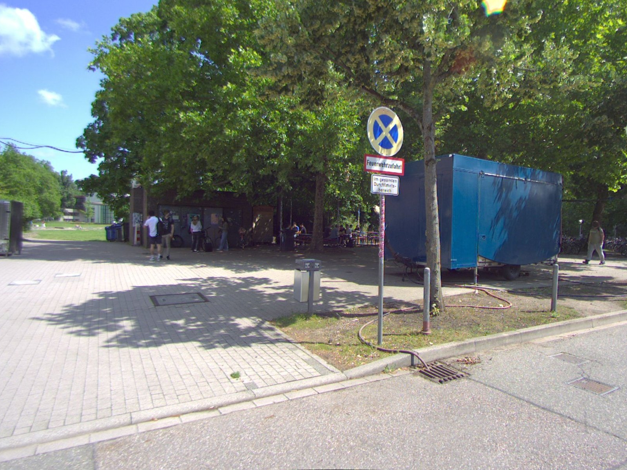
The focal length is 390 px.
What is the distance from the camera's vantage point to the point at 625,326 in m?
6.08

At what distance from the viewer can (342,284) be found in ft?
28.3

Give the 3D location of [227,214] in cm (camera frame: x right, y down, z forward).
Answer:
(-497, -118, 2294)

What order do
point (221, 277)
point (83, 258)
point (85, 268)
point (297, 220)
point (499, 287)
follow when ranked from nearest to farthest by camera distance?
point (499, 287)
point (221, 277)
point (85, 268)
point (83, 258)
point (297, 220)

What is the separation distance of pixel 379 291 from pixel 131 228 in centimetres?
1857

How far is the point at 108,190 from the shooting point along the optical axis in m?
32.3

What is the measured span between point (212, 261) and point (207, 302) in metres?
5.35

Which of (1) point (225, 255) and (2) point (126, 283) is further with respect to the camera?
(1) point (225, 255)

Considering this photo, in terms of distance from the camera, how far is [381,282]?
29.2 ft

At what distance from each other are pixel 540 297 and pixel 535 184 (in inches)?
166

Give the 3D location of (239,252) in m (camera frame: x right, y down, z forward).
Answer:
(-3.22, 0.74, 17.13)

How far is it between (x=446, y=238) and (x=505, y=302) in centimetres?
228

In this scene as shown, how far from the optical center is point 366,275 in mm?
9953

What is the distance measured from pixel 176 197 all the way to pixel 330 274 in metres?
11.2

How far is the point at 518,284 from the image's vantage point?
9.06 meters

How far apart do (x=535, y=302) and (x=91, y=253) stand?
15137mm

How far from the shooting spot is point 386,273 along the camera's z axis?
33.5 feet

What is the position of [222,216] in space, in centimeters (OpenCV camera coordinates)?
(-460, -88, 1998)

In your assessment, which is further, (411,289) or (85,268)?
(85,268)

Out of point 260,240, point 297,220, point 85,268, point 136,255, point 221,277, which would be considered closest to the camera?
point 221,277

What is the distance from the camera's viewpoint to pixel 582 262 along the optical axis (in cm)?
1554

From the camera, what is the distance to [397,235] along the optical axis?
1039 centimetres

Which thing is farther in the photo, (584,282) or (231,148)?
(231,148)
